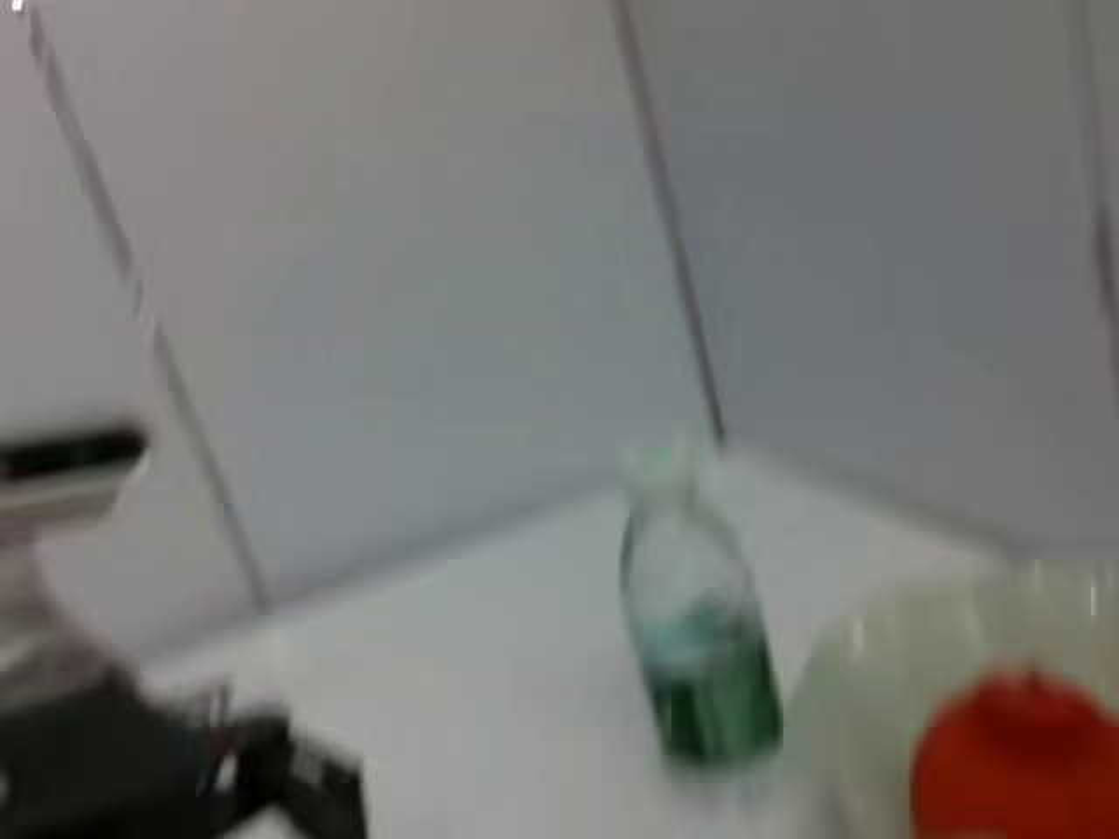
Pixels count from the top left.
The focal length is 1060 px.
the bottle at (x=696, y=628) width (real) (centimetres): 5.8
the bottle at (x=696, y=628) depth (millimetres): 449
